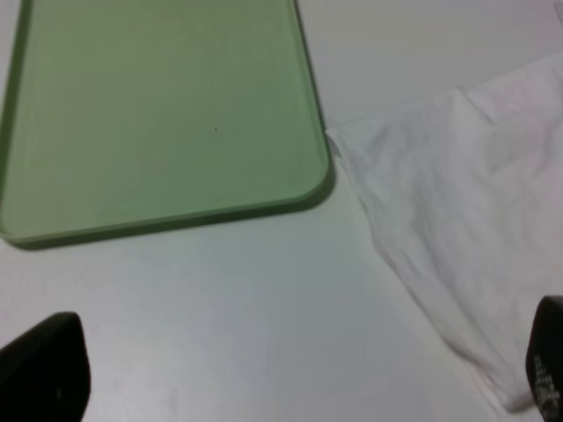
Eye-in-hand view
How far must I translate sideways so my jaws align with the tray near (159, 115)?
Left: 107 millimeters
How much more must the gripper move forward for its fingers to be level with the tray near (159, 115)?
339 millimeters
